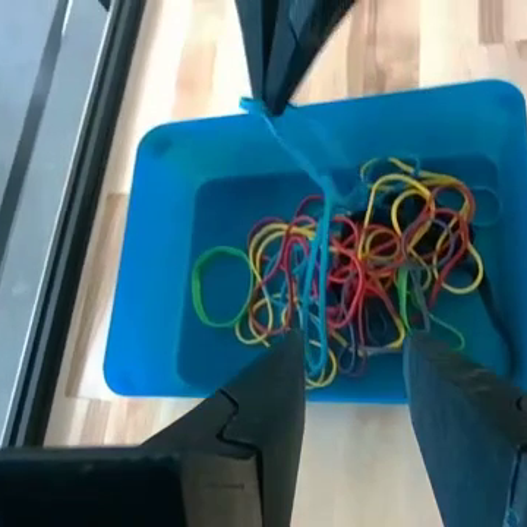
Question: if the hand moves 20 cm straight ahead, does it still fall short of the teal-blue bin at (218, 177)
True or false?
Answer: True

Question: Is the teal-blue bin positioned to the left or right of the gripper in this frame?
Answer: Left

